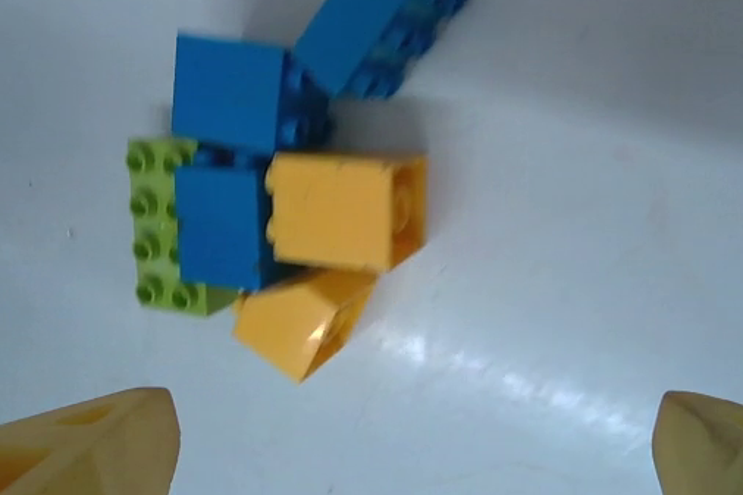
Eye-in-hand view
claw tip to the yellow wedge near x=301, y=319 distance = 91 mm
